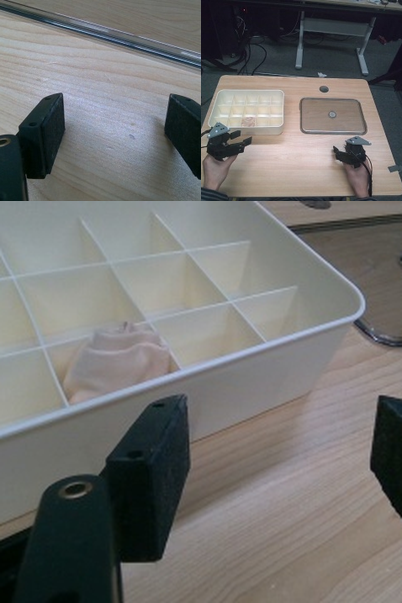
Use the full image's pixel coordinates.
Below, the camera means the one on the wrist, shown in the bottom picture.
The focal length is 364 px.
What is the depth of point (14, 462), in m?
0.140
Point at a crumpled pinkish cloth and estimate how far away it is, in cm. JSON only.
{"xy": [118, 361], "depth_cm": 17.7}
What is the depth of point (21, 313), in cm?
23.0
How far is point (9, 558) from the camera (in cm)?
6.4
